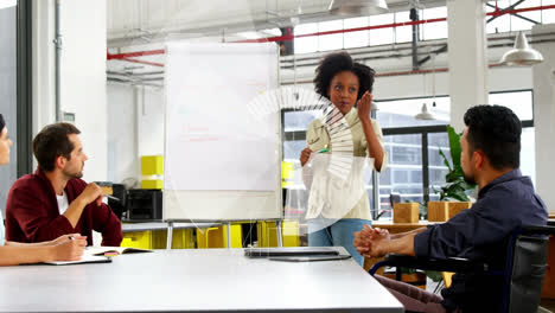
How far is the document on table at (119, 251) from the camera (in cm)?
218.4
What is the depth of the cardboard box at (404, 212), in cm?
446.9
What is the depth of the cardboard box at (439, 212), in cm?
447.7
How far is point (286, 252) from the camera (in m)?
1.981
